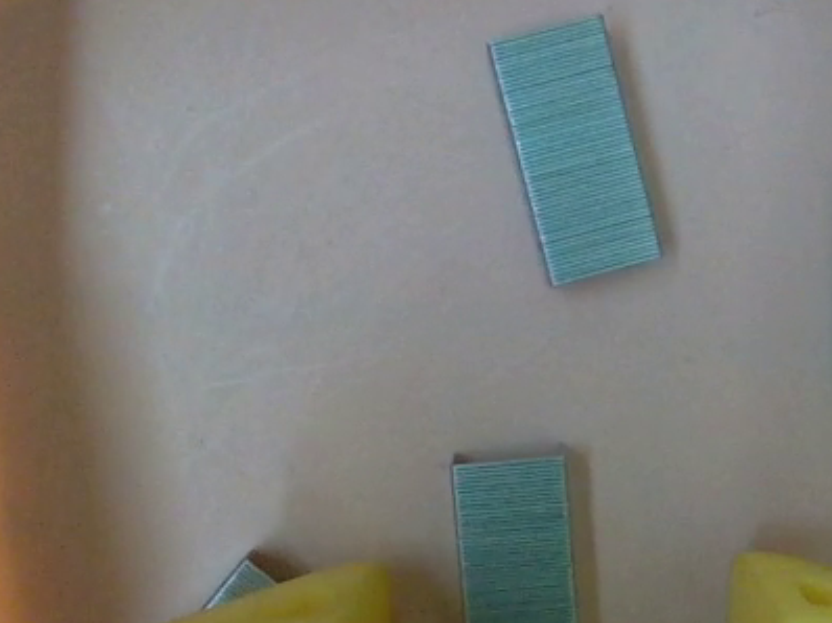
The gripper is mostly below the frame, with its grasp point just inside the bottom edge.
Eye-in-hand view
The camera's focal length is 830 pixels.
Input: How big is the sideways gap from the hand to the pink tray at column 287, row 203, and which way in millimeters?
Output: 31 mm to the left, roughly.
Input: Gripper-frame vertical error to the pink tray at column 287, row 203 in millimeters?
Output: Should be 40 mm up.
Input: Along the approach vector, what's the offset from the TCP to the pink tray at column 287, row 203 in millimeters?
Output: The pink tray at column 287, row 203: 21 mm.
